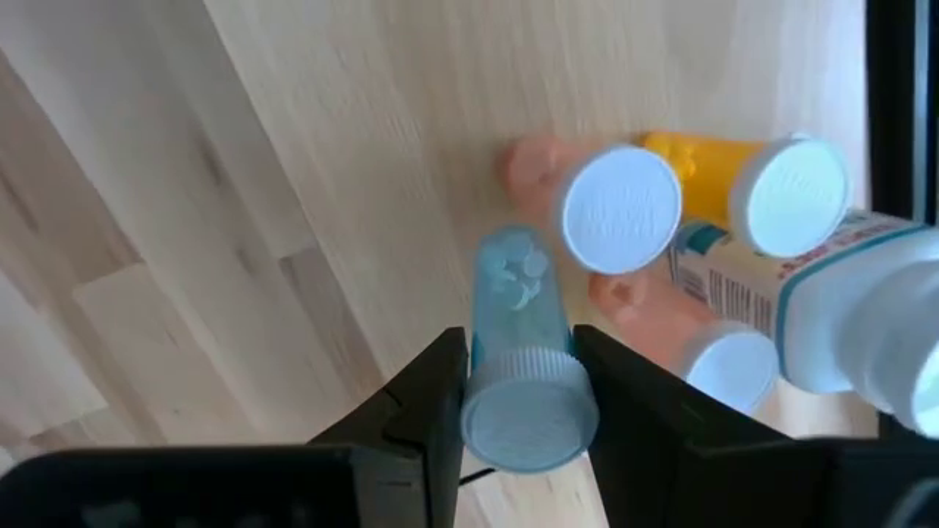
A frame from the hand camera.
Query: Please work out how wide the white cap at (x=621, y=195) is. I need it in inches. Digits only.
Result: 1.0
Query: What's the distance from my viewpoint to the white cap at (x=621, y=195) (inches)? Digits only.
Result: 3.6
